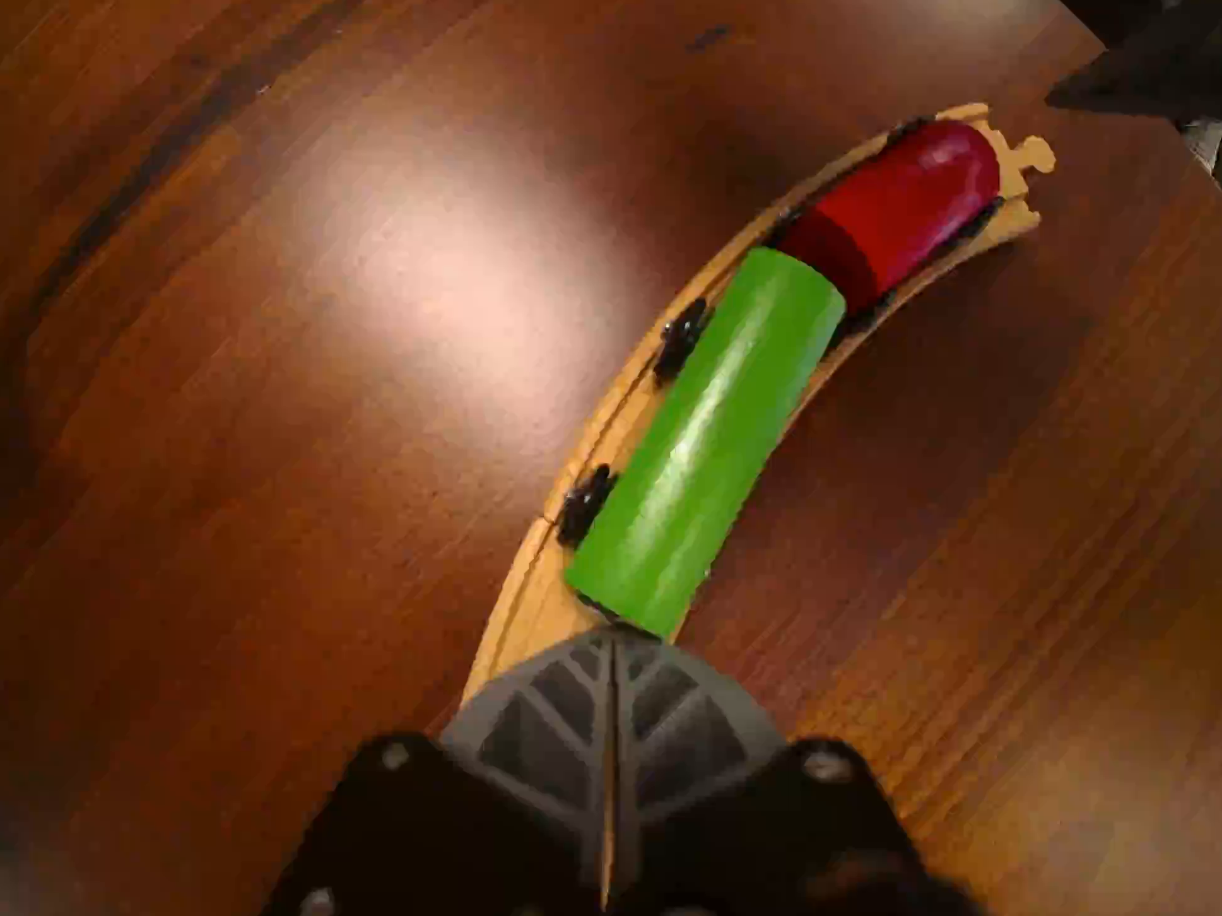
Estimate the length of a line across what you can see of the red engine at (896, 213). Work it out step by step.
Real size ≈ 2.4 cm
Opposite edges: (855, 168), (934, 256)
Size in the image = √((934 - 855)² + (256 - 168)²) = 118 px
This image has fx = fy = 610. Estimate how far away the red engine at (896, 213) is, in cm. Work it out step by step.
Distance = focal length × real size / size in the image = 610 × 2.4 / 118 = 12.4 cm
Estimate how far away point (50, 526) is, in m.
0.132
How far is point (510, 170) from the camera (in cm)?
15.2
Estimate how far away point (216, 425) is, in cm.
13.9
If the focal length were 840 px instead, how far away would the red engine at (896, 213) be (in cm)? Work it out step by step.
Distance = focal length × real size / size in the image = 840 × 2.4 / 118 = 17.1 cm
